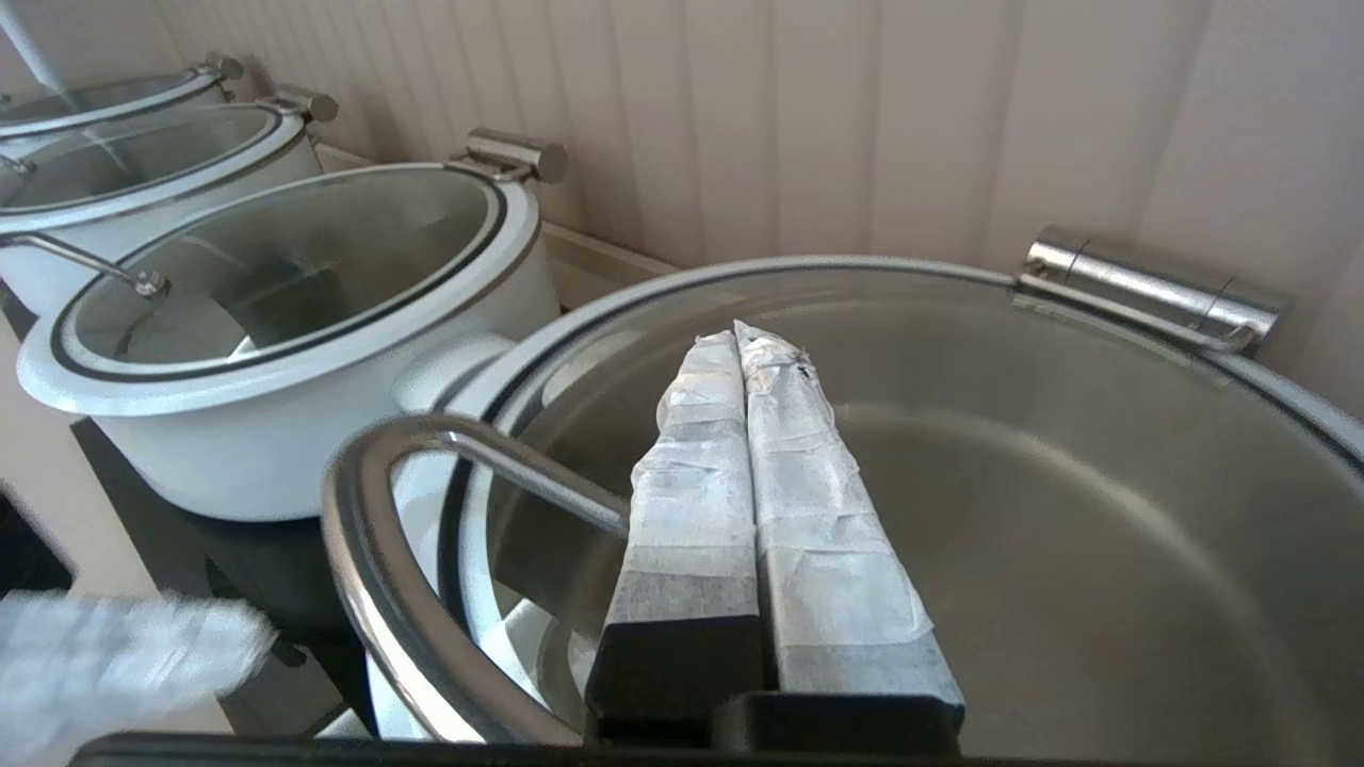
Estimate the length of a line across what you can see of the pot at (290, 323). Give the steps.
Real size ≈ 30.8 cm
Endpoints: (127, 459), (479, 166)
Size in pixels = √((479 - 127)² + (459 - 166)²) = 458 px
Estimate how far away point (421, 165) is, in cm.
57.9
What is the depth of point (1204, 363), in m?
0.29
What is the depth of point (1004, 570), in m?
0.32
